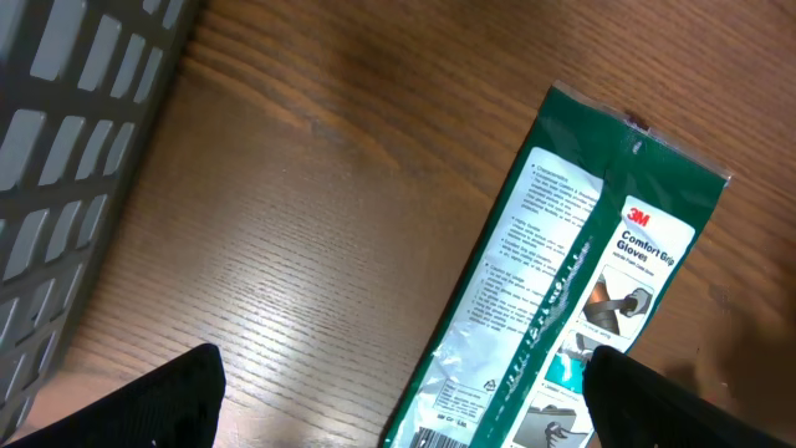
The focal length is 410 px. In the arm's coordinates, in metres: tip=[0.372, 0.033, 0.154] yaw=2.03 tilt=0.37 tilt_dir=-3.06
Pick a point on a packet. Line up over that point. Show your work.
Packet: pixel (606, 200)
Spot straight below the gripper: (363, 250)
Error right in the image ≈ 0.155 m
Error up in the image ≈ 0.032 m
Image right, in the arm's axes = (cos(yaw), sin(yaw)) = (cos(2.03), sin(2.03)) = (-0.443, 0.896)
Image up, in the arm's axes = (-sin(yaw), cos(yaw)) = (-0.896, -0.443)
Move = error right × image right + error up × image up = 0.155 × (-0.443, 0.896) + 0.032 × (-0.896, -0.443) = (-0.097, 0.125) m
Target = tip + move = (0.372, 0.033) + (-0.097, 0.125) = (0.275, 0.158) m
Length of the move = √((-0.097)² + 0.125²) = 0.158 m
Lined up before the move (within 0.02 m)? 0.158 ≥ 0.02, so no
